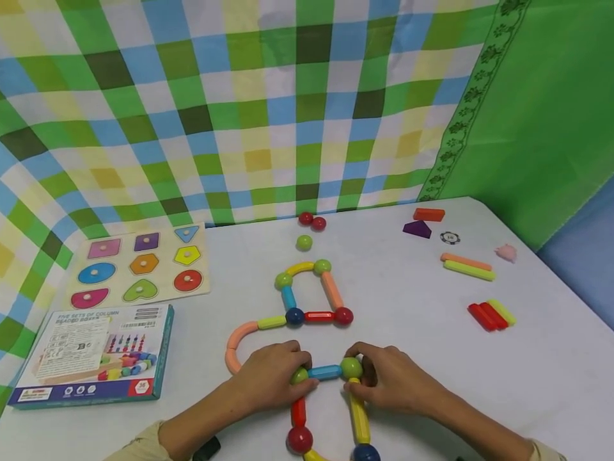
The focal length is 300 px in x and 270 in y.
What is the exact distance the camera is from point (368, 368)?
478 mm

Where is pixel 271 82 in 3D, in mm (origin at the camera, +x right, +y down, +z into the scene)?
(-58, -267, 486)

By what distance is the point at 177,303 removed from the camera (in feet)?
1.849

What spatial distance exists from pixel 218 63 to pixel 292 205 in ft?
1.198

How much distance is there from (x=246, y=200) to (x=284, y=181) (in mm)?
105

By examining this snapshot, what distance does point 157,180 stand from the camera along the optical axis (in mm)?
593

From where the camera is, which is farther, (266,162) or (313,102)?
(266,162)

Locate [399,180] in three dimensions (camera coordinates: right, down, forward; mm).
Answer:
(211, -128, 731)

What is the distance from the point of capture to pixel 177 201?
65.1cm

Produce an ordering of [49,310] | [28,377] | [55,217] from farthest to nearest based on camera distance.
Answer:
[55,217]
[49,310]
[28,377]

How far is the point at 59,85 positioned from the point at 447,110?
2.193 feet

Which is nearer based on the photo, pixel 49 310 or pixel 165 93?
pixel 165 93

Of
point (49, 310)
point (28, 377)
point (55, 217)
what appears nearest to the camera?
point (28, 377)

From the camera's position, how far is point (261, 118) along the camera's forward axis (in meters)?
0.536

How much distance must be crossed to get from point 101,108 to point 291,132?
32.6cm

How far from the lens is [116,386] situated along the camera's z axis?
42.3cm

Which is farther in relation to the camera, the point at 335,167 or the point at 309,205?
the point at 309,205

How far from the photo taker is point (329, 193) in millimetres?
717

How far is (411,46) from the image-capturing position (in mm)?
499

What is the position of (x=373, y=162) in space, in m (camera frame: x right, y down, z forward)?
(0.137, -0.160, 0.661)

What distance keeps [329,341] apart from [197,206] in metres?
0.436

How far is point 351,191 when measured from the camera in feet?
2.384

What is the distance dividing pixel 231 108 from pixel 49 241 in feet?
1.618
